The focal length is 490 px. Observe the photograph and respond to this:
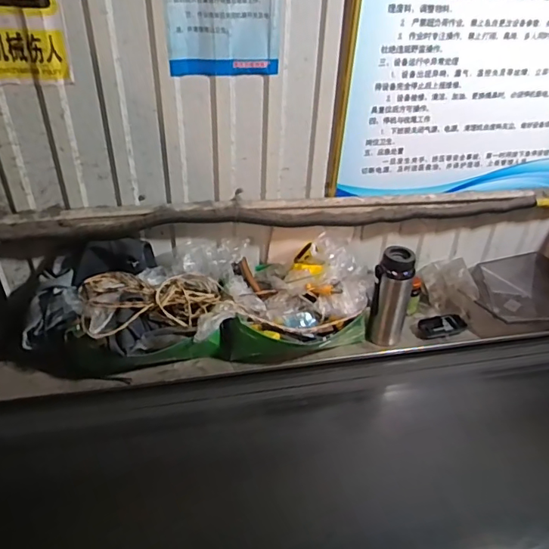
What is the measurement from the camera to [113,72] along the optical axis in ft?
2.786

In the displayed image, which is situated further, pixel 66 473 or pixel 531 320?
pixel 531 320

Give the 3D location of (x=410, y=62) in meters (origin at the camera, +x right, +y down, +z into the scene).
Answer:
(0.260, -0.406, 0.934)

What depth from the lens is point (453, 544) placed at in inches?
30.33

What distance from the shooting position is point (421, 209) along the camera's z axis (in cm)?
111.4

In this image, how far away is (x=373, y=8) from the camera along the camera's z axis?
0.863m

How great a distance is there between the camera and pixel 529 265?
4.001 ft

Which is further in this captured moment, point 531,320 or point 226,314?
point 531,320

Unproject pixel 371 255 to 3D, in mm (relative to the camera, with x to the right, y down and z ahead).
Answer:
(235, -47, 1178)

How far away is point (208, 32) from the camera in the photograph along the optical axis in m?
0.846

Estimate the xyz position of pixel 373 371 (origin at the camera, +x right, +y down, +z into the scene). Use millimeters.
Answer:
(221, 218, 1094)

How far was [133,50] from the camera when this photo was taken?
83.6cm

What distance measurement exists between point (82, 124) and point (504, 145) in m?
0.869

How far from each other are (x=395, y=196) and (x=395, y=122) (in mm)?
164

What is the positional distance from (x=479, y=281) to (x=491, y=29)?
21.85 inches

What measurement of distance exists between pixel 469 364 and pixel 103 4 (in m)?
0.999

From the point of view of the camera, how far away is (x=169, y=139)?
0.942 meters

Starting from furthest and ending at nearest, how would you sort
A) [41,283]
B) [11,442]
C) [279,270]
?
[279,270] → [41,283] → [11,442]

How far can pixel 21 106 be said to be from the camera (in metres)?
0.851

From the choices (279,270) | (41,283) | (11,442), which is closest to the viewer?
(11,442)

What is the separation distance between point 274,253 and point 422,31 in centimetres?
54.5

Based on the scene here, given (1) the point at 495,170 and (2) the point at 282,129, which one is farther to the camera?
(1) the point at 495,170

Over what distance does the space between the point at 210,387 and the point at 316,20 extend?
745 millimetres
